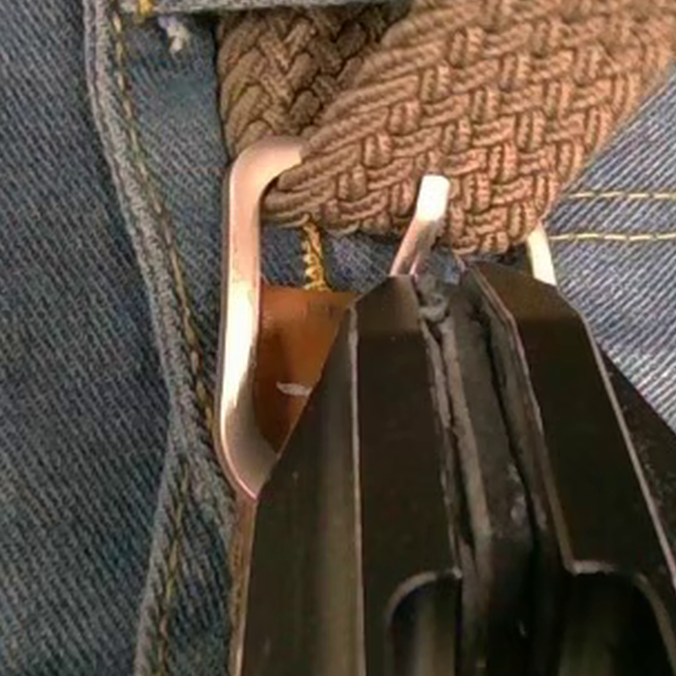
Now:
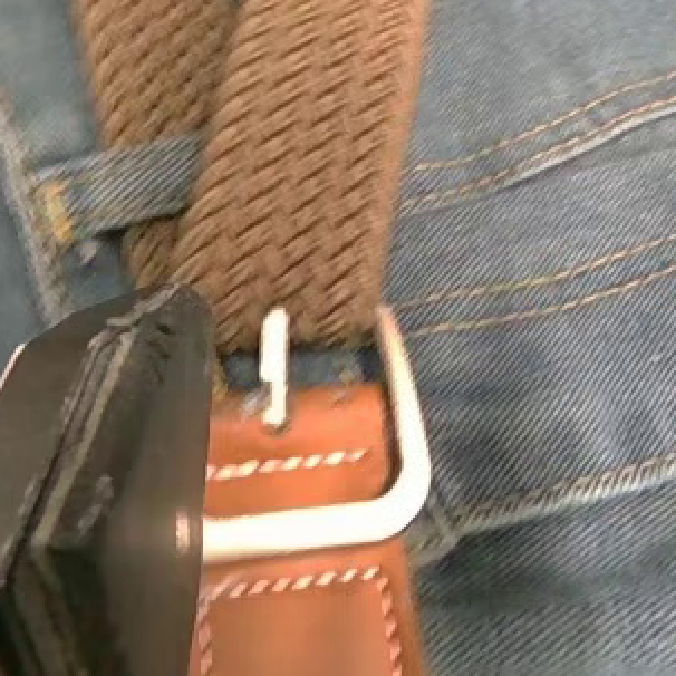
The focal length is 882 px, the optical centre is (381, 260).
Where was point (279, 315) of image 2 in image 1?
[438, 196]
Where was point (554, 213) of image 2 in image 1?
out of view
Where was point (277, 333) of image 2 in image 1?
[429, 217]
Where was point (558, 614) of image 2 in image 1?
hidden
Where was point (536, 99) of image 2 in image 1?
out of view
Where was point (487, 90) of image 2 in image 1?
out of view
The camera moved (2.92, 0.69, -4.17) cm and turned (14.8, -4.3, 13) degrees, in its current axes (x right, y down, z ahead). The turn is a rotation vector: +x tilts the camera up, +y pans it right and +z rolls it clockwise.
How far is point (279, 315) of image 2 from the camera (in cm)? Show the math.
Same point in image 1: (438, 196)
Lens distortion: small
Without the rotation = (438, 196) rotated by (-14.8, 4.3, -13) degrees = (516, 405)
Shift in x = 516 - 279 = 237 px
Pixels from centre = 516 - 381 = 135 px
Depth = (focal length × move right - pixels from centre × move ahead) / shift = (882 × 2.92 - 135 × (-4.17)) / 237 = (2575.44 - (-562.95)) / 237 = 3138.39 / 237 = 13.2 cm
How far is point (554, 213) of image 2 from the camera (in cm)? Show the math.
Same point in image 1: out of view, so can't triangulate
Depth by eye ≈ 17.3 cm
